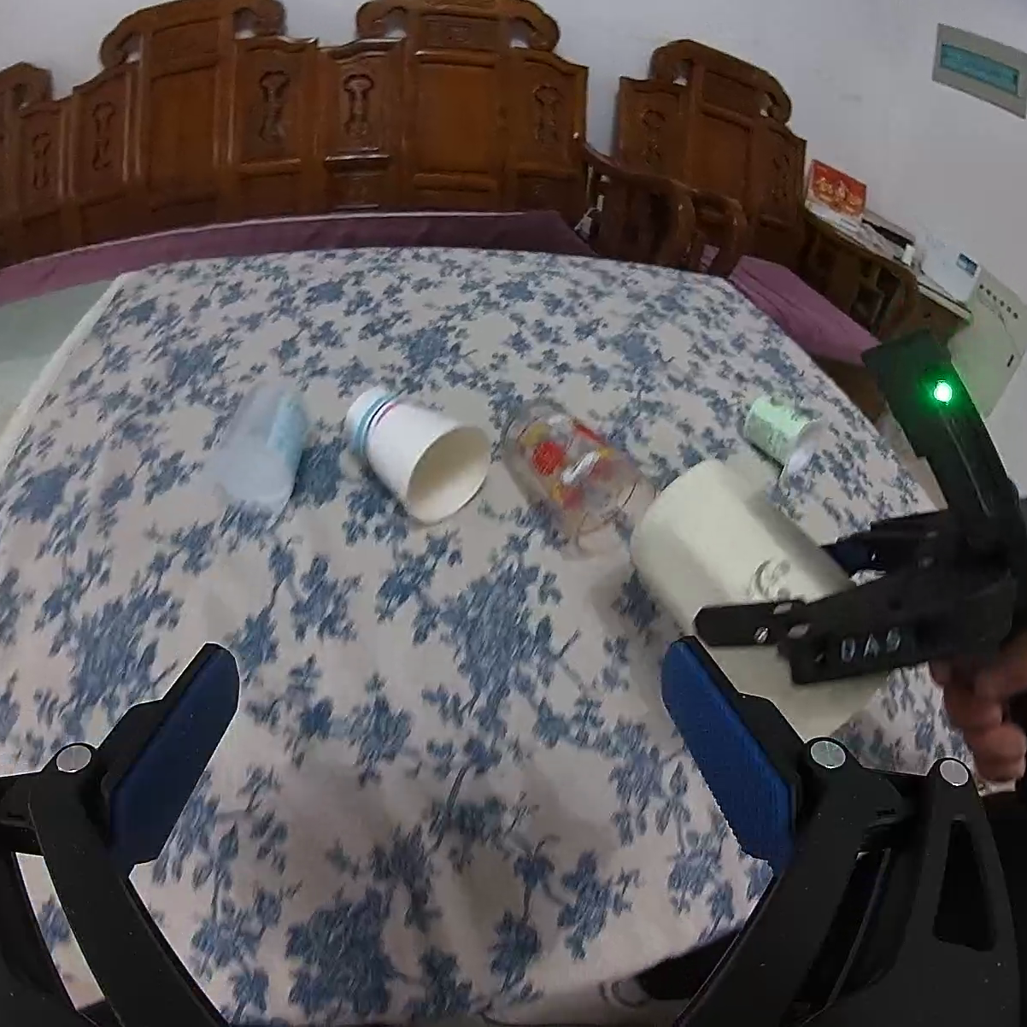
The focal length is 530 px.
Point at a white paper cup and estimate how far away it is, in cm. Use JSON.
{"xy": [431, 458], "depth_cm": 32.5}
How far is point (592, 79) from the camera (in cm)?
107.6
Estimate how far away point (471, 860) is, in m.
0.20
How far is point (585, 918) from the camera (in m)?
0.18
